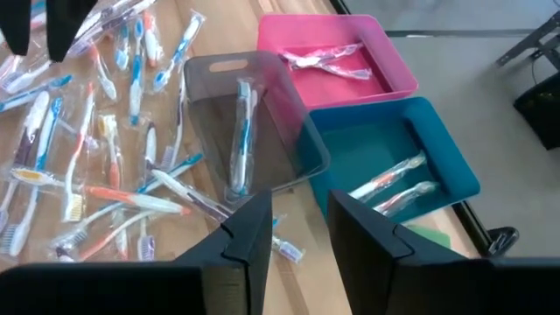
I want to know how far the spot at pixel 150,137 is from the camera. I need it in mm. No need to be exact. 376 millimeters
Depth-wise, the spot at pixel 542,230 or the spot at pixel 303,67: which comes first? The spot at pixel 303,67
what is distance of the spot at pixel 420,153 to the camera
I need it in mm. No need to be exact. 501 millimeters
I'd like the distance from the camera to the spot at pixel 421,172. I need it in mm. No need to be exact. 498 millimeters
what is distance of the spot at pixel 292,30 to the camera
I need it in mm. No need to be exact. 511 millimeters
